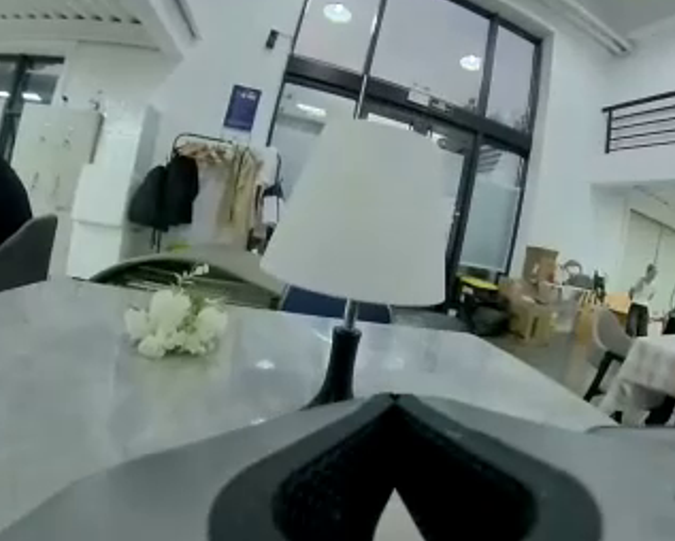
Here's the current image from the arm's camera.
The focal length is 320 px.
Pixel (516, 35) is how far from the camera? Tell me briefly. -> The camera depth at pixel (516, 35) is 3.59 metres.
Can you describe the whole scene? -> A dark gripper reaches in from the bottom of the view toward a pale table holding a lamp and a small bunch of white flowers. Behind it are tall dark-framed windows, a rack of hanging clothes and a pile of cardboard boxes. On the right, someone is standing in the background near a table with a light cloth.
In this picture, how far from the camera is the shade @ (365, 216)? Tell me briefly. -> The depth of the shade @ (365, 216) is 0.29 metres.
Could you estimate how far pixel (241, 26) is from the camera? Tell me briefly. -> Pixel (241, 26) appears at a camera distance of 2.91 metres.
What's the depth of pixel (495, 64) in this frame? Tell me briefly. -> The camera depth at pixel (495, 64) is 3.62 metres.
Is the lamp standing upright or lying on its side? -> The lamp is standing upright.
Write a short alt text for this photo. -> A gripper's view of a table with a white-shaded lamp and white flowers in a bright, high-ceilinged room.
